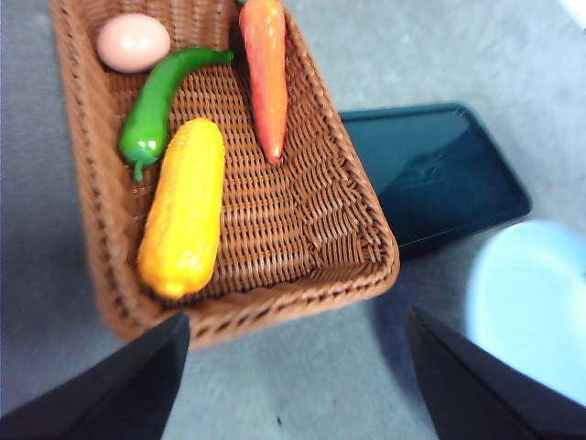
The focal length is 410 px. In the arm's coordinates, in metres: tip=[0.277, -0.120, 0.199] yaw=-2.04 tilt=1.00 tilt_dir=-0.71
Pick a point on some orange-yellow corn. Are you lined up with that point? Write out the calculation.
Orange-yellow corn: at (183, 205)
Where the gripper would land if lowered straight down: (204, 420)
Offset right in the picture ≈ -0.038 m
Offset up in the picture ≈ 0.111 m
Picture right, in the arm's axes = (cos(yaw), sin(yaw)) = (cos(-2.04), sin(-2.04)) = (-0.452, -0.892)
Picture up, in the arm's axes = (-sin(yaw), cos(yaw)) = (0.892, -0.452)
Move = offset right × picture right + offset up × picture up = -0.038 × (-0.452, -0.892) + 0.111 × (0.892, -0.452) = (0.116, -0.016) m
New position = tip + move = (0.277, -0.120) + (0.116, -0.016) = (0.393, -0.136) m
Length of the move = √(0.116² + (-0.016)²) = 0.117 m
Lined up (within 0.02 m)? 0.117 ≥ 0.02, so no
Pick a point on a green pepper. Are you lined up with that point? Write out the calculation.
Green pepper: at (156, 105)
Where the gripper would land if lowered straight down: (204, 420)
Offset right in the picture ≈ -0.070 m
Offset up in the picture ≈ 0.200 m
Picture right, in the arm's axes = (cos(yaw), sin(yaw)) = (cos(-2.04), sin(-2.04)) = (-0.452, -0.892)
Picture up, in the arm's axes = (-sin(yaw), cos(yaw)) = (0.892, -0.452)
Move = offset right × picture right + offset up × picture up = -0.070 × (-0.452, -0.892) + 0.200 × (0.892, -0.452) = (0.210, -0.028) m
New position = tip + move = (0.277, -0.120) + (0.210, -0.028) = (0.487, -0.148) m
Length of the move = √(0.210² + (-0.028)²) = 0.212 m
Lined up (within 0.02 m)? 0.212 ≥ 0.02, so no
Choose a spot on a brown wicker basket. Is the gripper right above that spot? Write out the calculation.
Brown wicker basket: at (308, 291)
Where the gripper would land if lowered straight down: (204, 420)
Offset right in the picture ≈ 0.044 m
Offset up in the picture ≈ 0.065 m
Picture right, in the arm's axes = (cos(yaw), sin(yaw)) = (cos(-2.04), sin(-2.04)) = (-0.452, -0.892)
Picture up, in the arm's axes = (-sin(yaw), cos(yaw)) = (0.892, -0.452)
Move = offset right × picture right + offset up × picture up = 0.044 × (-0.452, -0.892) + 0.065 × (0.892, -0.452) = (0.038, -0.069) m
New position = tip + move = (0.277, -0.120) + (0.038, -0.069) = (0.315, -0.189) m
Length of the move = √(0.038² + (-0.069)²) = 0.079 m
Lined up (within 0.02 m)? 0.079 ≥ 0.02, so no
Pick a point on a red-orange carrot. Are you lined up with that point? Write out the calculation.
Red-orange carrot: at (265, 72)
Where the gripper would land if lowered straight down: (204, 420)
Offset right in the picture ≈ 0.007 m
Offset up in the picture ≈ 0.258 m
Picture right, in the arm's axes = (cos(yaw), sin(yaw)) = (cos(-2.04), sin(-2.04)) = (-0.452, -0.892)
Picture up, in the arm's axes = (-sin(yaw), cos(yaw)) = (0.892, -0.452)
Move = offset right × picture right + offset up × picture up = 0.007 × (-0.452, -0.892) + 0.258 × (0.892, -0.452) = (0.227, -0.123) m
New position = tip + move = (0.277, -0.120) + (0.227, -0.123) = (0.504, -0.243) m
Length of the move = √(0.227² + (-0.123)²) = 0.258 m
Lined up (within 0.02 m)? 0.258 ≥ 0.02, so no
